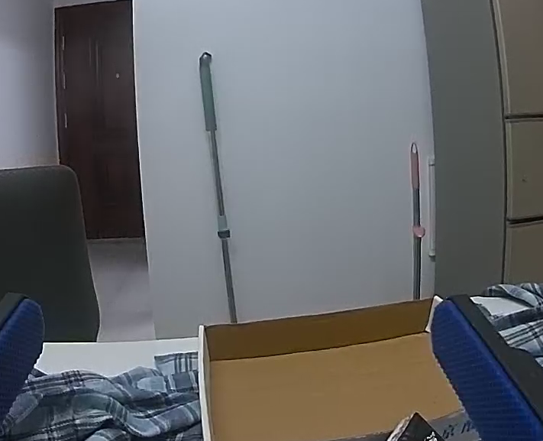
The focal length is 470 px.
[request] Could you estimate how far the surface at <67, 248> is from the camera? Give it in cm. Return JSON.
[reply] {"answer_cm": 104}
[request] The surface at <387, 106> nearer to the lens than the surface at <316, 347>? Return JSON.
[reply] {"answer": false}
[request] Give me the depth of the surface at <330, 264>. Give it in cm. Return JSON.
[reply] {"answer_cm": 153}
